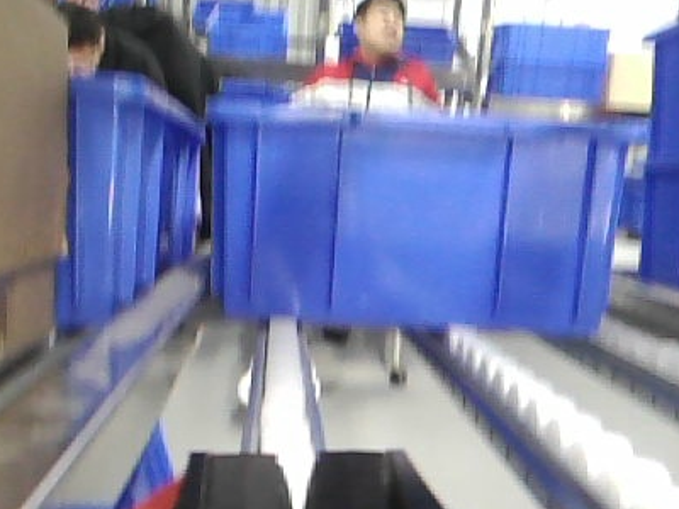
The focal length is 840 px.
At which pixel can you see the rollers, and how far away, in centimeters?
(577, 413), 44.5 centimeters

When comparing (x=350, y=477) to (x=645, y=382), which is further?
(x=645, y=382)

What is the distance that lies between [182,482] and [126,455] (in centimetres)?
29.8

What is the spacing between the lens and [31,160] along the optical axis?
480 mm

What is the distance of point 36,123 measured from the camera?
1.585ft

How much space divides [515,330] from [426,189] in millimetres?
142

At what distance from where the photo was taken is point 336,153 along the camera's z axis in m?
0.676

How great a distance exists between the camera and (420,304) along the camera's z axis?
0.702 metres

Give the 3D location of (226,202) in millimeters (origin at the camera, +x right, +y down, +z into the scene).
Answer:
(-92, -42, 678)

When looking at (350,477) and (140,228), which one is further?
(140,228)

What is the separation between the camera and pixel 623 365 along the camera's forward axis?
65.7cm

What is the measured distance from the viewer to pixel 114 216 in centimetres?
60.4

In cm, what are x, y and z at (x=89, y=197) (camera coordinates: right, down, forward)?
(-17.4, -4.0, 57.8)

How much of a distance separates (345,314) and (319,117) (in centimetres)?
16.3

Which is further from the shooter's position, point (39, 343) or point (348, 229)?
point (348, 229)

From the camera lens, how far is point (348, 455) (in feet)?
0.365

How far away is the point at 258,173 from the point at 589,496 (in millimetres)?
403

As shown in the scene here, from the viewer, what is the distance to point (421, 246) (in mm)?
694
